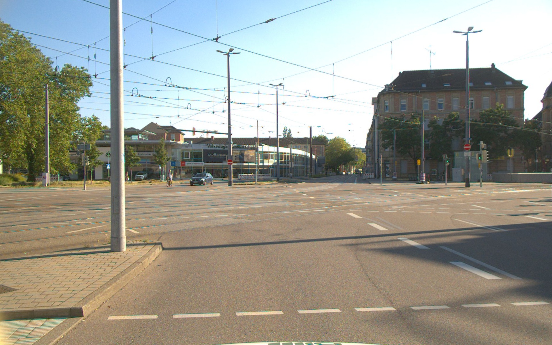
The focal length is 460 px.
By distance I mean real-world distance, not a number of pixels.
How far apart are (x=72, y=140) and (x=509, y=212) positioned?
63682mm

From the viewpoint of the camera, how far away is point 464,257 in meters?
9.00

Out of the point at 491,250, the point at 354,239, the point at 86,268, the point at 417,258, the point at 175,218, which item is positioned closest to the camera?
the point at 86,268

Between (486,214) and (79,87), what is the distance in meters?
64.9

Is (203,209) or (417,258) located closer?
(417,258)

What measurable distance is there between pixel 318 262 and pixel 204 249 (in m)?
2.42

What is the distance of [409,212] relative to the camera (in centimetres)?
1803

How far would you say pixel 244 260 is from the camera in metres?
8.26

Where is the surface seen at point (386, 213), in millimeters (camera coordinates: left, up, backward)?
(-3954, -1568, -17361)

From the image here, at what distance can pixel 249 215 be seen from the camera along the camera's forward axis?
651 inches

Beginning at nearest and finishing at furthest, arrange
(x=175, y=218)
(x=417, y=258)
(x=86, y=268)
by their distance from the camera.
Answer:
(x=86, y=268)
(x=417, y=258)
(x=175, y=218)

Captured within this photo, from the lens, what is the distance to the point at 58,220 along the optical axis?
1501 centimetres

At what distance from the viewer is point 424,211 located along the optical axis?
18.4m

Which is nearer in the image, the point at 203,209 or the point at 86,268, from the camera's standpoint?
the point at 86,268

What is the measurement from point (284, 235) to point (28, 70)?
60883 mm

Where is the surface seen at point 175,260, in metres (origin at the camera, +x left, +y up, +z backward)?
(1.86, -1.53, -8.24)

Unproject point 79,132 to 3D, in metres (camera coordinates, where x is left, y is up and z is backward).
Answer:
(29.58, 5.24, -68.21)

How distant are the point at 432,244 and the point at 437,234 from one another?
64.3 inches

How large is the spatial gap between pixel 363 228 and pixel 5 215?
13292mm

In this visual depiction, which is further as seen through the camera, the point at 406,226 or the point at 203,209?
the point at 203,209

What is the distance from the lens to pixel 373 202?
22499 millimetres

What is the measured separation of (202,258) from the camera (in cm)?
847

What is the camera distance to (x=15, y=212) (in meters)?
19.0
